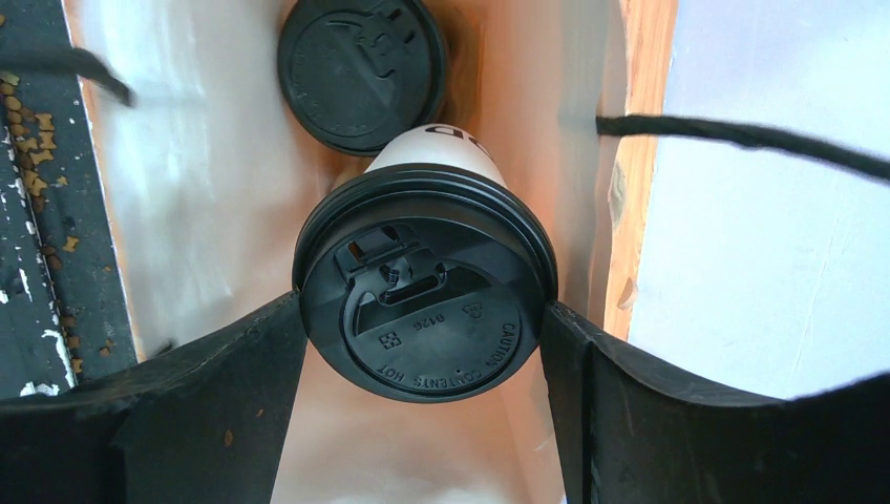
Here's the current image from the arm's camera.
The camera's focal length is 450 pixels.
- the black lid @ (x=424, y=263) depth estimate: 13.1 centimetres
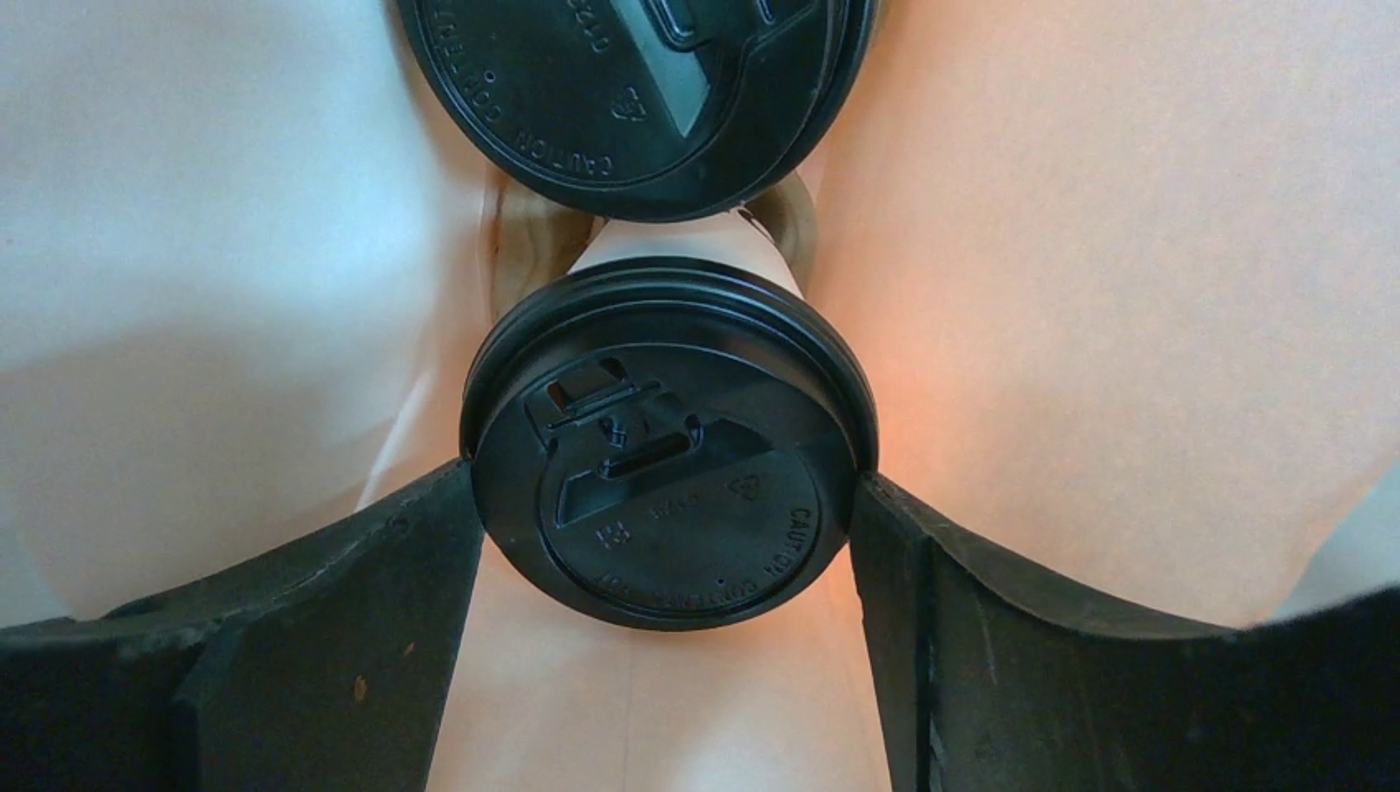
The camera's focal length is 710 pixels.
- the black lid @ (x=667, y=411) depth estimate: 12.9 centimetres
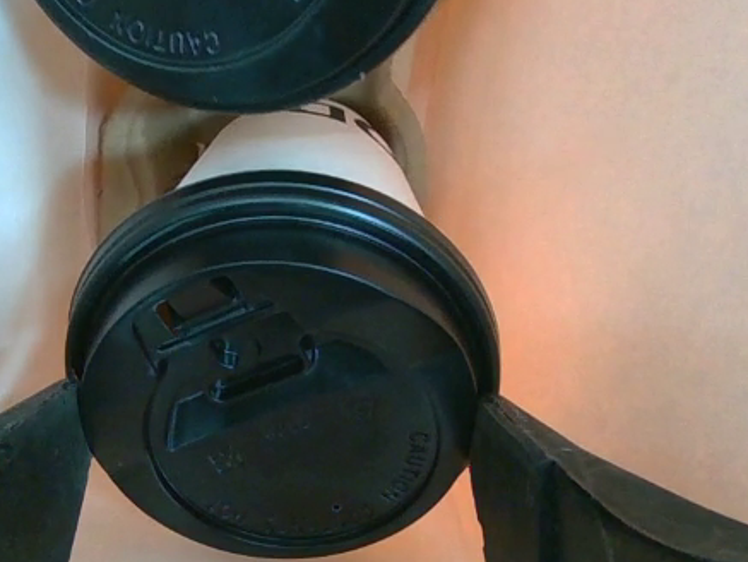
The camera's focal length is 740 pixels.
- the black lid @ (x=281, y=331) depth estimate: 13.0 centimetres
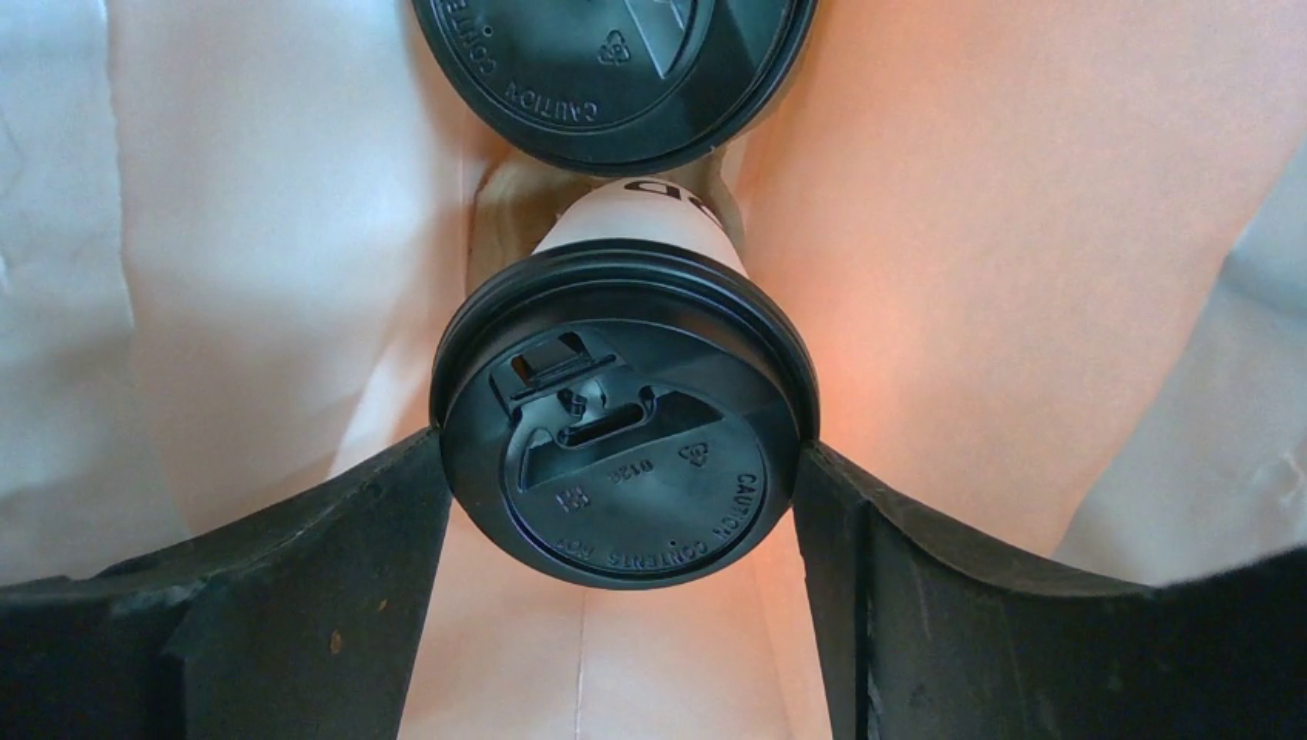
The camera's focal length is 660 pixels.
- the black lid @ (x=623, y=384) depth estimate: 13.1 centimetres
